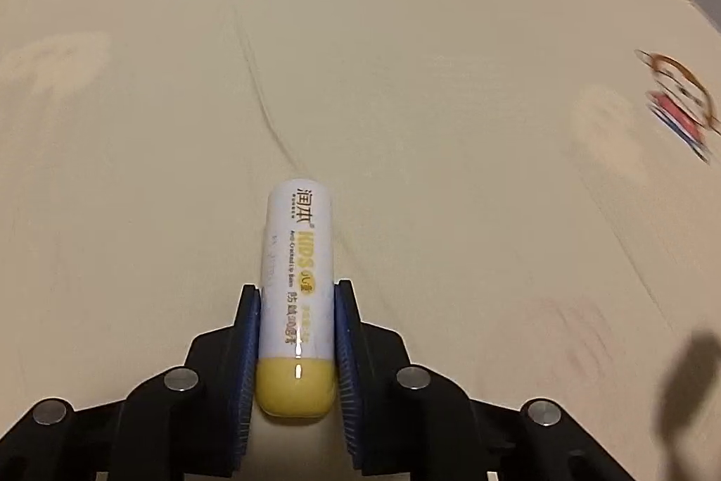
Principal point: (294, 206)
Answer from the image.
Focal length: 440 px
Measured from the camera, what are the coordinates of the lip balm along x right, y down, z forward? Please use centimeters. 0.0, 2.7, 11.1
